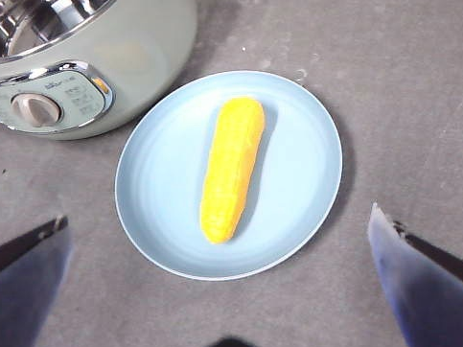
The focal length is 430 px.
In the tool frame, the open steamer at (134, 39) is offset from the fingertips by eight centimetres left, two centimetres up and twenty-six centimetres forward.
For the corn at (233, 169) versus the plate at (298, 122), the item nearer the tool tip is the corn.
